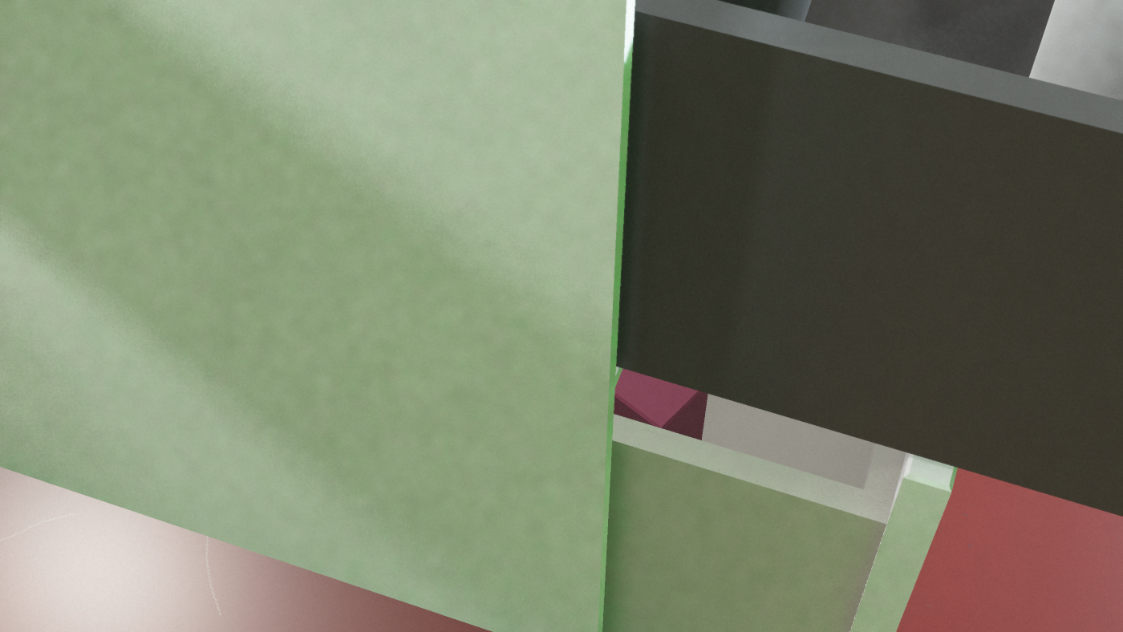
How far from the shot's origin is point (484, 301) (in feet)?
1.278

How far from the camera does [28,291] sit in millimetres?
467

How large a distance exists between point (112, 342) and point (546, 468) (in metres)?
0.134

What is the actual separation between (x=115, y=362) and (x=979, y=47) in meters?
0.268

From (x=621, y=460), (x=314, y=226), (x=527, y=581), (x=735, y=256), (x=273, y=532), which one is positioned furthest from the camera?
(x=273, y=532)

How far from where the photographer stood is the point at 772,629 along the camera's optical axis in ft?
1.625

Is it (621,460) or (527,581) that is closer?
(621,460)

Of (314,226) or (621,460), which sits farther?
(621,460)

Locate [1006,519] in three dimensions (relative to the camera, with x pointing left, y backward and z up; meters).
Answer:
(-0.154, -0.570, -0.071)

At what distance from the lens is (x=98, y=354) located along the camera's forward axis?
0.483 m

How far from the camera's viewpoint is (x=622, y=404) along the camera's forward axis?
54.3cm

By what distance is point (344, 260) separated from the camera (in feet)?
1.301

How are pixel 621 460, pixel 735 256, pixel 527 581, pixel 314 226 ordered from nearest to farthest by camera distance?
pixel 735 256 → pixel 314 226 → pixel 621 460 → pixel 527 581

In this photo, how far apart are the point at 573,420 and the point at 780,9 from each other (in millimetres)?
116

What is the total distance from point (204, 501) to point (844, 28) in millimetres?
256

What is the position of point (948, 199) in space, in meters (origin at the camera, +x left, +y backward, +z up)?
(-0.076, -0.322, 0.023)

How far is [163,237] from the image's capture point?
41.7 centimetres

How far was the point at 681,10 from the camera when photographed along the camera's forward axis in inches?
12.25

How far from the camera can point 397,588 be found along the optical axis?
1.784 feet

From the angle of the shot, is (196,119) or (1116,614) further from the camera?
(1116,614)

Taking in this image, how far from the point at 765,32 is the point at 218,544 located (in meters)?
0.327

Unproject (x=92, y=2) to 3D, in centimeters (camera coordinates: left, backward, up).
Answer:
(10.0, -35.1, 6.7)

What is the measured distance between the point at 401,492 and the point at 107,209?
12.5cm
